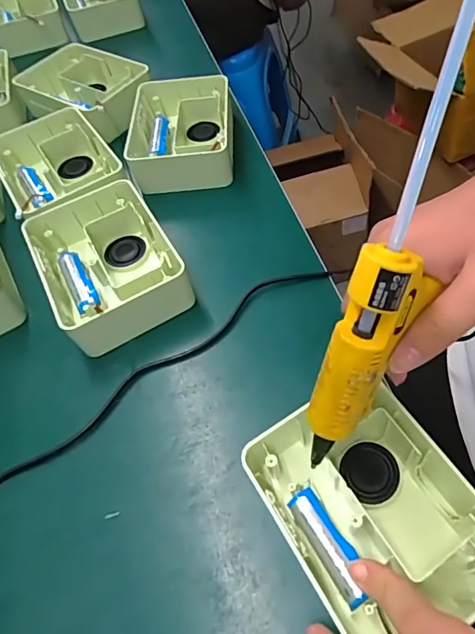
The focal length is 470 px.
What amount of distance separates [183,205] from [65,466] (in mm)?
274

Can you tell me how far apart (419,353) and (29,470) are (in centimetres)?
28.5

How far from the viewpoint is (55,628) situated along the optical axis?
0.316 metres

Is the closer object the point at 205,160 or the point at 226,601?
the point at 226,601

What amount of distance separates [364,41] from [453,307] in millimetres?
856

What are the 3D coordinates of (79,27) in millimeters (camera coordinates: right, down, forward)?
(-233, -435, 703)

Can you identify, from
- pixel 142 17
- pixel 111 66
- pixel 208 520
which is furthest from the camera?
pixel 142 17

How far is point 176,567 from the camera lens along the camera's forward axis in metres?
0.321

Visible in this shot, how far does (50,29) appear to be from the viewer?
695 mm

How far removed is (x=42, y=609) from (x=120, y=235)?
0.298 metres

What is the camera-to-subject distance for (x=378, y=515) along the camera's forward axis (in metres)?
0.306

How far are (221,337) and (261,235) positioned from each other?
0.390 ft

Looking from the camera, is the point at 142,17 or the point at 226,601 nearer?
the point at 226,601

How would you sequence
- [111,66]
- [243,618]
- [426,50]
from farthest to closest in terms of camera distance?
[426,50], [111,66], [243,618]

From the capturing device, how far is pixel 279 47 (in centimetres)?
127.0

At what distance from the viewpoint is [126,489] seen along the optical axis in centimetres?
34.9

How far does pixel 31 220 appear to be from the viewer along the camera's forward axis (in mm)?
447

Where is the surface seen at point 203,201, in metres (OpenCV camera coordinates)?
(-0.035, -0.125, 0.504)

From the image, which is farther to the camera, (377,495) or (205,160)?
(205,160)

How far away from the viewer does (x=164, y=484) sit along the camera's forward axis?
0.348 m

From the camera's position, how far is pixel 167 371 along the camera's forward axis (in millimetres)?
395

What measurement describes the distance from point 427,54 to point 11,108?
0.784m

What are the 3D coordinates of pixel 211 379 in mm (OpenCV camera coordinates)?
(-19, 48, 385)
